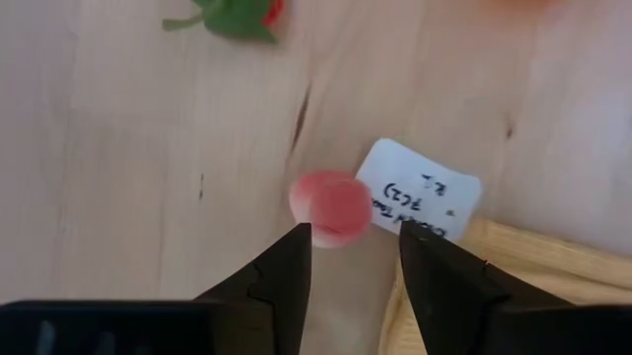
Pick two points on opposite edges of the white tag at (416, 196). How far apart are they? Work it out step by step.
Actual span ~ 4.1 cm
Opposite edges: (359, 171), (467, 219)
Apparent span = sqrt((467 - 359)**2 + (219 - 171)**2) = 118 px
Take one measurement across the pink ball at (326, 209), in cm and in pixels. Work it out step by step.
Actual span ~ 2.7 cm
Opposite edges: (291, 209), (370, 209)
Apparent span = 370 - 291 = 79 px
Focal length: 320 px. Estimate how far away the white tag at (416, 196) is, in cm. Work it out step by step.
Depth = focal length * actual span / apparent span = 320 * 4.1 / 118 = 11.1 cm
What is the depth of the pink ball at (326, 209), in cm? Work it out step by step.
Depth = focal length * actual span / apparent span = 320 * 2.7 / 79 = 10.9 cm
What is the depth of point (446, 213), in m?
0.111
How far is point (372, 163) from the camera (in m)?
0.116
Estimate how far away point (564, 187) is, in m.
0.119
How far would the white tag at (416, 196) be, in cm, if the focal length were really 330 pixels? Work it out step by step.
Depth = focal length * actual span / apparent span = 330 * 4.1 / 118 = 11.5 cm
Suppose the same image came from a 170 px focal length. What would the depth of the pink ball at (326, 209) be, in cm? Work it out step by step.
Depth = focal length * actual span / apparent span = 170 * 2.7 / 79 = 5.8 cm
